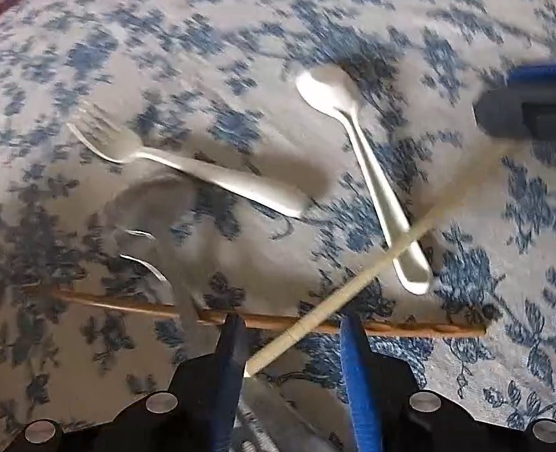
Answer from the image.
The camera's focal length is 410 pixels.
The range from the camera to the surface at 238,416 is 14.5 centimetres.
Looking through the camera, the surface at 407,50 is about 24.3 centimetres away.
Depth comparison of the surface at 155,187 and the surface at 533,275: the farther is the surface at 155,187.
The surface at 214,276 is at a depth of 17.9 centimetres.
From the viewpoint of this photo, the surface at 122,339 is 17.0 centimetres away.
